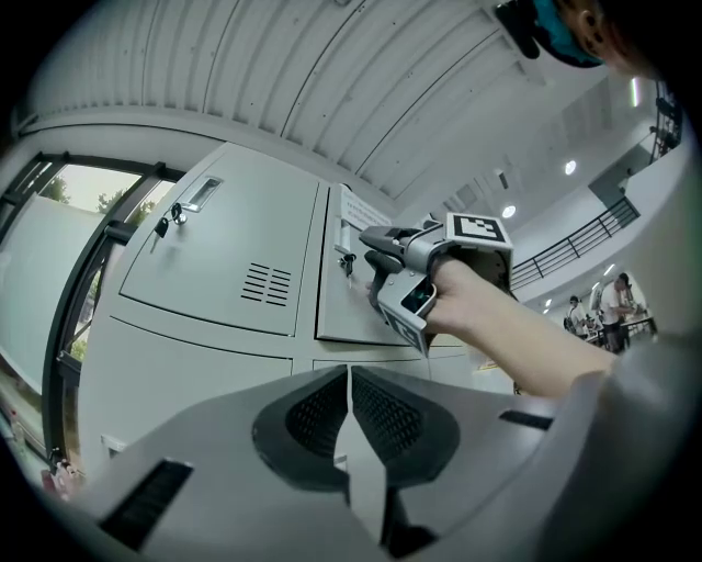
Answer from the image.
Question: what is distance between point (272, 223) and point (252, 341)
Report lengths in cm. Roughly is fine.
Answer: 22 cm.

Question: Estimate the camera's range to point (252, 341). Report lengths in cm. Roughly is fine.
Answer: 19 cm.

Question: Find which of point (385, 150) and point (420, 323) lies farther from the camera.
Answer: Point (385, 150).

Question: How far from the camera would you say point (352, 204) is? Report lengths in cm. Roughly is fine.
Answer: 47 cm.

